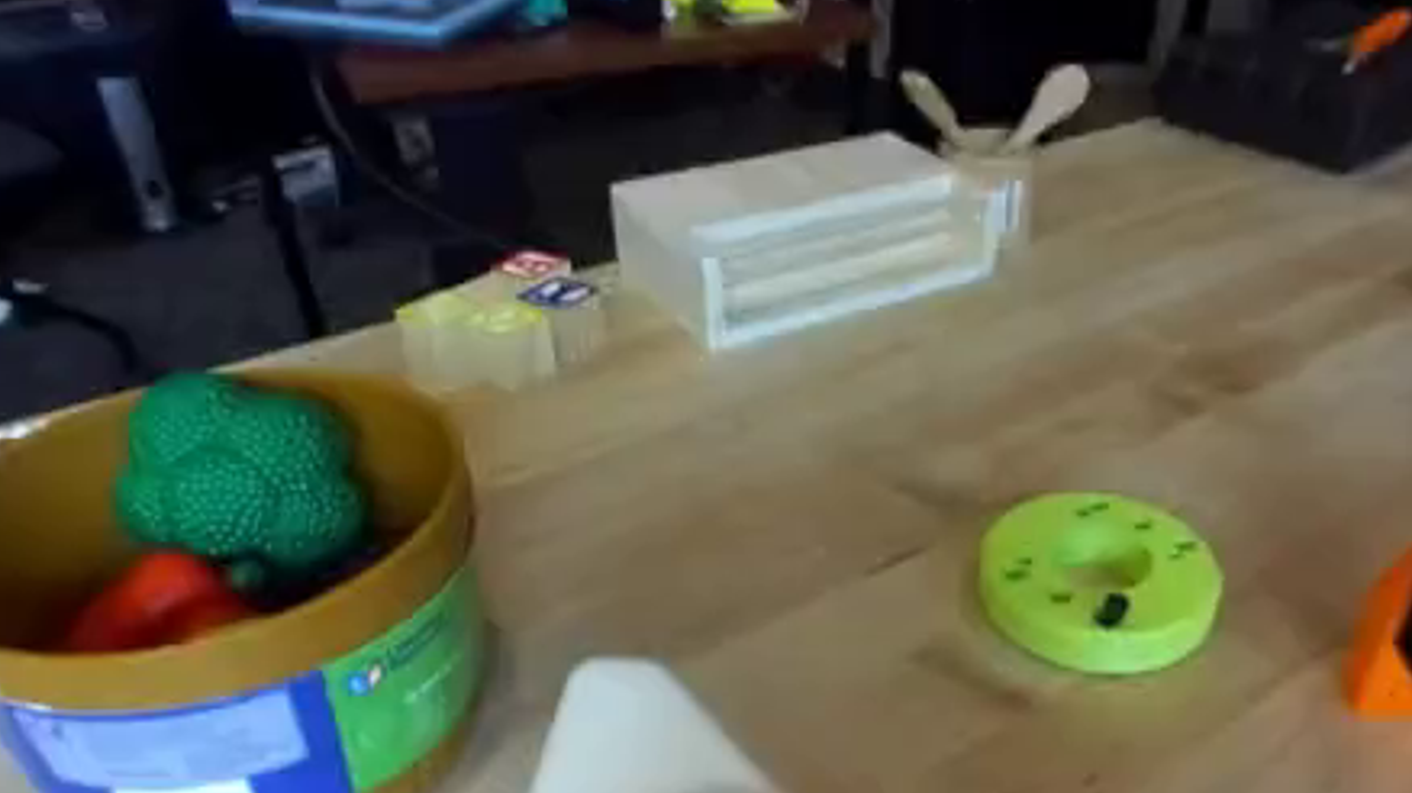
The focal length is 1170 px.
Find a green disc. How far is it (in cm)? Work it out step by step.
Pixel: (1094, 565)
Endpoints: (981, 583), (1220, 583)
Size in pixels = 1220 − 981 = 239 px
Physical size ≈ 8.9 cm
Depth = focal length × physical size / size in pixels = 1170 × 8.9 / 239 = 43.6 cm
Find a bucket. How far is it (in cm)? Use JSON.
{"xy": [236, 749], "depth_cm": 30.4}
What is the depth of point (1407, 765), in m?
0.395
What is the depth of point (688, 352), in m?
0.612
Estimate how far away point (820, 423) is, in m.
0.560
